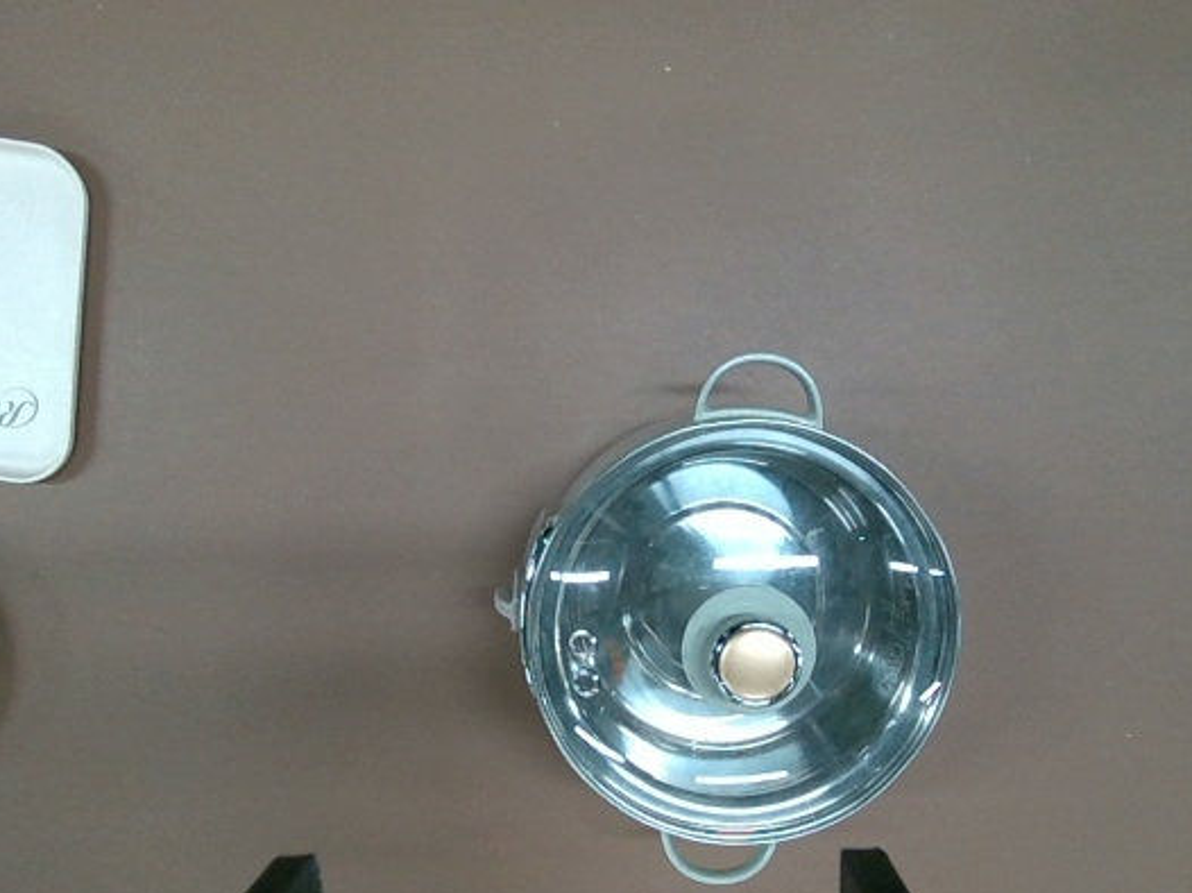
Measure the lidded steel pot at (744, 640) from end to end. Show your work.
Real size ≈ 24.5 cm
Edge pixels: (598, 463), (880, 792)
Size in pixels = √((880 - 598)² + (792 - 463)²) = 433 px
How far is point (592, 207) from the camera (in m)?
0.582
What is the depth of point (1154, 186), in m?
0.586
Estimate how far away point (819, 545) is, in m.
0.572
